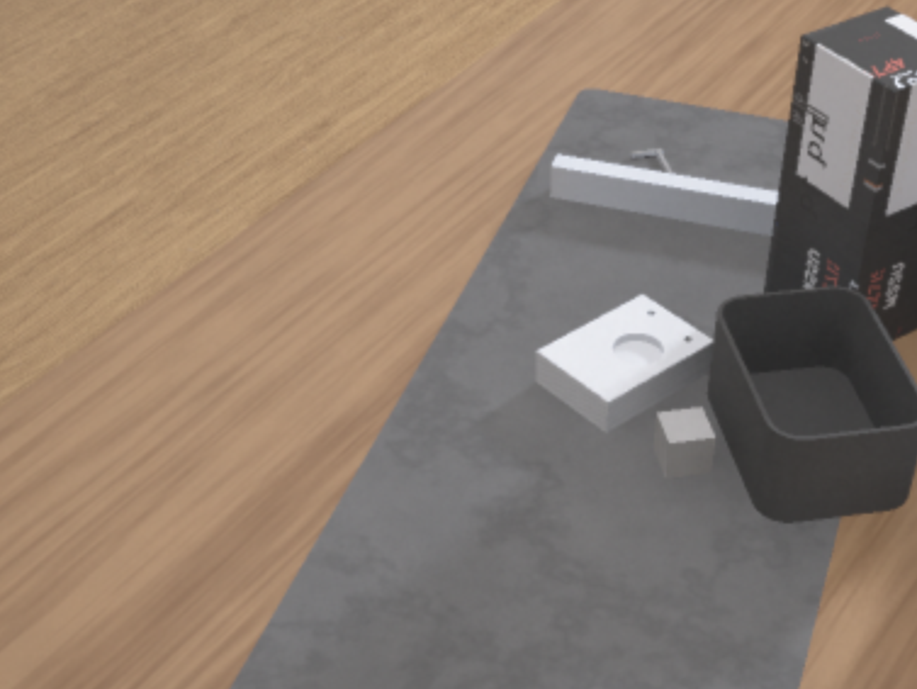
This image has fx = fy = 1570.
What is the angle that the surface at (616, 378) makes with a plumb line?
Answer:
88 deg.
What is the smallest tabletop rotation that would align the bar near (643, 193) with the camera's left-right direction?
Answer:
19 deg.
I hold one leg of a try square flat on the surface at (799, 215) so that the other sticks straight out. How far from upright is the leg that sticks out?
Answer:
90 deg.
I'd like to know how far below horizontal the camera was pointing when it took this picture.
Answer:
38 deg.
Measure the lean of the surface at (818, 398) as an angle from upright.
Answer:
90 deg.
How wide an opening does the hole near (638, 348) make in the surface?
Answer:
2.6 cm.
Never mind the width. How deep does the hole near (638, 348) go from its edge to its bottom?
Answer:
0.5 cm.
